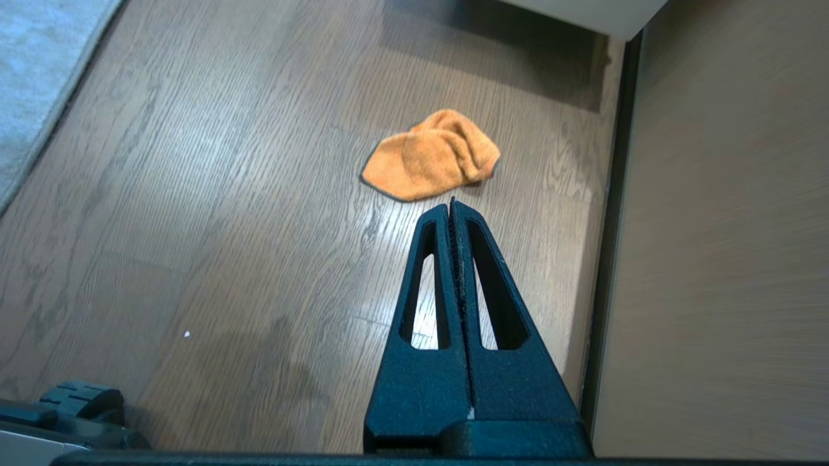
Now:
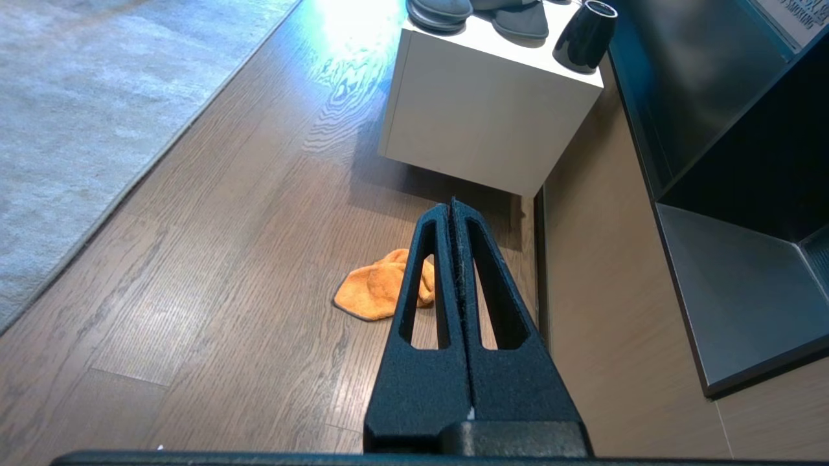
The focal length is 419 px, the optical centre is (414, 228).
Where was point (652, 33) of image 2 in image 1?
out of view
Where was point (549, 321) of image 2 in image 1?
[620, 212]
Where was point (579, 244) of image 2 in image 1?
[686, 120]
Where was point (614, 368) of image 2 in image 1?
[703, 301]
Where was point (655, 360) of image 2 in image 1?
[773, 315]
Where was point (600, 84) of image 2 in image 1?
out of view
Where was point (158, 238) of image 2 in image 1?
[152, 94]
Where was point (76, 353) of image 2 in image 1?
[85, 234]
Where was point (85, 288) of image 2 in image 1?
[79, 158]
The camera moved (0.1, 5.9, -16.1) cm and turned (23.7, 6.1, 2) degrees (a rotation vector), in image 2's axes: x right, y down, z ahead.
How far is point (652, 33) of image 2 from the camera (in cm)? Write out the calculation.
Same point in image 1: out of view, so can't triangulate
Depth ≈ 77.1 cm
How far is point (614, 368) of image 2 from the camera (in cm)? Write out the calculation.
Same point in image 1: (703, 301)
Lens distortion: small
With the camera's turn undone = (703, 301) rotated by (-23.7, -6.1, -2) degrees = (688, 481)
Shift in y = 481 - 368 = 113 px
Pixels from centre = 481 - 228 = 253 px
Depth = (focal length * move down - pixels from centre * move ahead) / shift = (419 * 5.9 - 253 * (-16.1)) / 113 = (2472.1 - (-4073.3)) / 113 = 6545.4 / 113 = 57.9 cm
